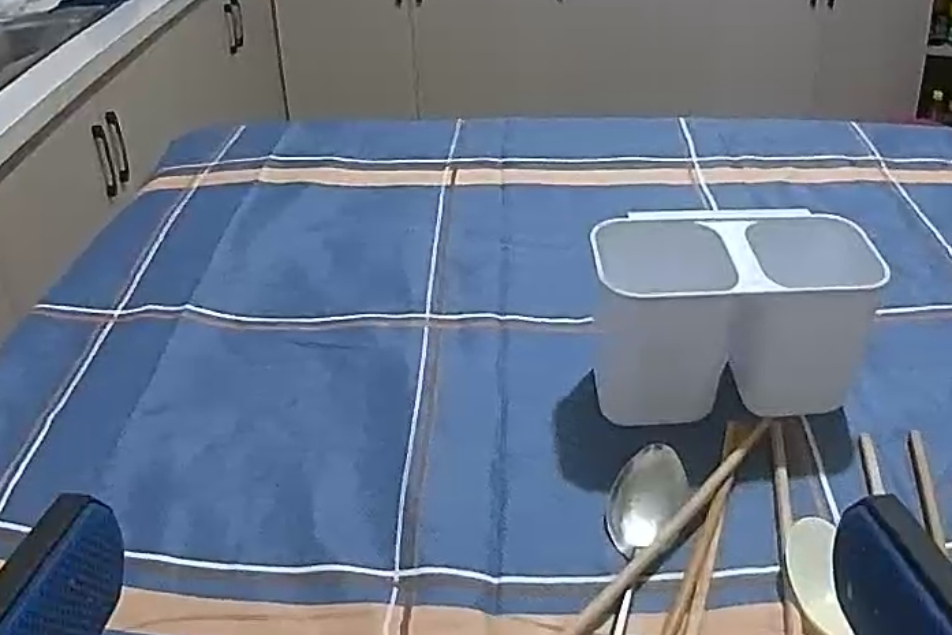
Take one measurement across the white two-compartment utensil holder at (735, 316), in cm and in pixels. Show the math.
Real size ≈ 10.7 cm
Edge pixels: (736, 211), (744, 403)
Apparent size = √((744 − 736)² + (403 − 211)²) = 192 px
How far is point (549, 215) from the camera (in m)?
0.650
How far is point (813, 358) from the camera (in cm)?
41.9
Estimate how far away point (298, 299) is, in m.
0.559
